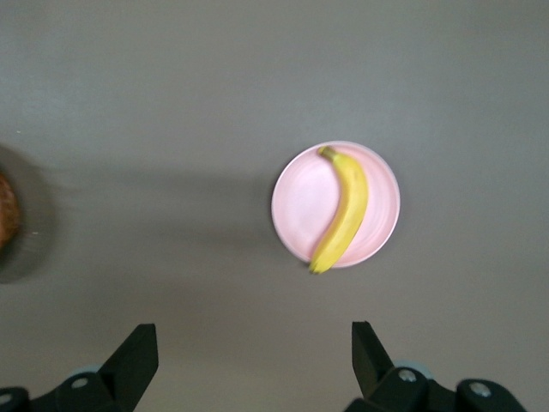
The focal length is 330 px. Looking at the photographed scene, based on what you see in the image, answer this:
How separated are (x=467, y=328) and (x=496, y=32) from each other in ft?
1.56

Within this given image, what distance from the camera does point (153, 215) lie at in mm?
557

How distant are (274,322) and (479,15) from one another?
58.1cm

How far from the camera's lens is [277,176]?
538 mm

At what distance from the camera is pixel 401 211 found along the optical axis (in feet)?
1.77

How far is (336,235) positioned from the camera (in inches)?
19.45

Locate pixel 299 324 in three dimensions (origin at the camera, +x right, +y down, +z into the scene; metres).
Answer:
(0.040, 0.205, 0.578)

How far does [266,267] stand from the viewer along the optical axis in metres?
0.56

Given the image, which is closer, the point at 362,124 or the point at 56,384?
the point at 362,124

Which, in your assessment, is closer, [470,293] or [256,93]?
[256,93]

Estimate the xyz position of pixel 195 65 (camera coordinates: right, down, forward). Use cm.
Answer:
(-12.7, -22.1, 51.5)

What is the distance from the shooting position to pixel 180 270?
57.1cm

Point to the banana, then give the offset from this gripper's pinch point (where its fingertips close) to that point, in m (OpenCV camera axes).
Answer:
[345, 210], offset (0.113, -0.055, 0.330)

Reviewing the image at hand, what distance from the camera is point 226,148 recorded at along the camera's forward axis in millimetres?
534

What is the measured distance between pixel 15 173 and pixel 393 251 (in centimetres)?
64.8

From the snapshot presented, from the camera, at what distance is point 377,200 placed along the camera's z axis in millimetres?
528

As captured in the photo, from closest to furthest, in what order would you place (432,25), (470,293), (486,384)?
1. (486,384)
2. (432,25)
3. (470,293)

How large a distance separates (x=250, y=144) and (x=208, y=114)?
82mm
